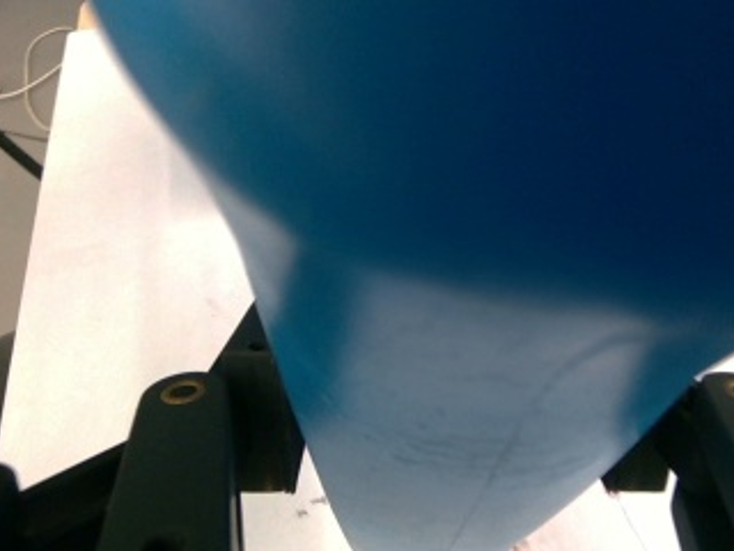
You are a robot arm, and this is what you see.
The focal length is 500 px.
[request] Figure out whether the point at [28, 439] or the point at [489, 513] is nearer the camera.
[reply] point at [489, 513]
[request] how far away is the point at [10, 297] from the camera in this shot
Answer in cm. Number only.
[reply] 112.0
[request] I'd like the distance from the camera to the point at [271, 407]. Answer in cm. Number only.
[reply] 7.9
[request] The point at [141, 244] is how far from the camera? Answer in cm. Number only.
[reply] 31.9
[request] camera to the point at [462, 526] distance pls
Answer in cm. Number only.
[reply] 9.1
